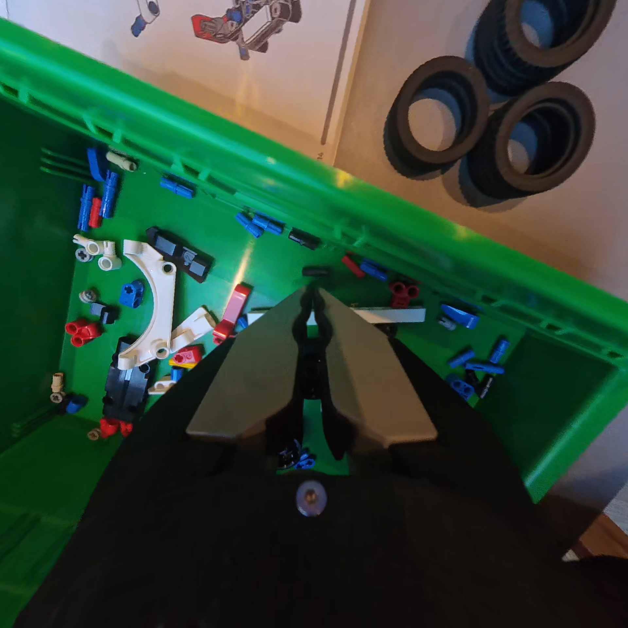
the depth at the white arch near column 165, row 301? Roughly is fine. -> 15 centimetres
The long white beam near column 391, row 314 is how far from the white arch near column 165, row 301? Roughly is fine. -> 13 centimetres
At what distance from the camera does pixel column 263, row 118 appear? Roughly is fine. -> 12 centimetres
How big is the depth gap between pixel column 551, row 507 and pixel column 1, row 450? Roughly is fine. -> 5 centimetres
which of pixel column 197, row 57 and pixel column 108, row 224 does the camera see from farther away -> Pixel column 108, row 224
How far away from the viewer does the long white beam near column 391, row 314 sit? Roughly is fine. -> 15 centimetres
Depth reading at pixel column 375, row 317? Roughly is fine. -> 15 centimetres
